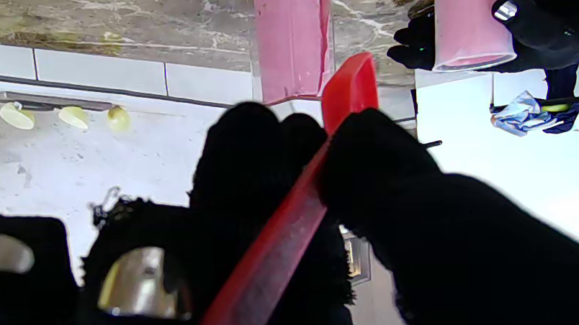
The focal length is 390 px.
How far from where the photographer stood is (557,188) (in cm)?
206.7

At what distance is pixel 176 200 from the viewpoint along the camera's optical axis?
67.7 centimetres

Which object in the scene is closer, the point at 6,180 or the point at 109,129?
the point at 6,180

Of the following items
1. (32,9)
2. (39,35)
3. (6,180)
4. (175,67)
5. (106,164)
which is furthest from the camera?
(175,67)

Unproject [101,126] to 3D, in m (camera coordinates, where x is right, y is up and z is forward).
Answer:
(-0.301, 0.059, 0.602)

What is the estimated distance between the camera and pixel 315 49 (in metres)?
0.361

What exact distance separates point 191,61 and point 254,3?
0.733 ft

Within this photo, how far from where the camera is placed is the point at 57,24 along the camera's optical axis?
0.386 meters

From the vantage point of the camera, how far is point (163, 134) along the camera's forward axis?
68.3cm

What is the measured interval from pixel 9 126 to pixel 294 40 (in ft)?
1.375

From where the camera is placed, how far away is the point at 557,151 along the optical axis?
2.107 meters

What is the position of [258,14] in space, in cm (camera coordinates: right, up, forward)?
(-3.0, 13.5, 37.2)

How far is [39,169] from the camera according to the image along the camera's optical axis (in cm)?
51.7

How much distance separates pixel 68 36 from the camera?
0.421m

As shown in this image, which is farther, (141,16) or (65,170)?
(65,170)

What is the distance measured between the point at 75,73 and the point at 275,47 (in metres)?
0.374

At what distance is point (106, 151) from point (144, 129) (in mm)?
83

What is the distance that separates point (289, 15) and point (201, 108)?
0.437m

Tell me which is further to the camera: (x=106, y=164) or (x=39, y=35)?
(x=106, y=164)

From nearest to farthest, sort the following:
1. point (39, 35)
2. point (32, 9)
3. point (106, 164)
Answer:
point (32, 9) → point (39, 35) → point (106, 164)

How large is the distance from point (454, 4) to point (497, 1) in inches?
1.30

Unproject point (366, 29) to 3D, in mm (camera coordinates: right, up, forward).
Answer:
(87, 156, 505)

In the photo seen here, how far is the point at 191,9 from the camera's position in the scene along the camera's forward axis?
392 millimetres
